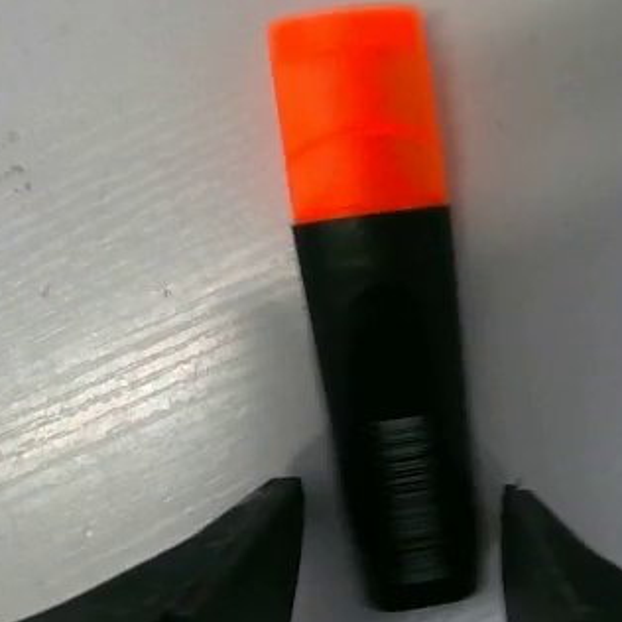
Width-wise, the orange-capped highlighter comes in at 2.5cm.
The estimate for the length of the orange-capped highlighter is 10.4cm.
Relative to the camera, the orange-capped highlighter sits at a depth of 12.3cm.
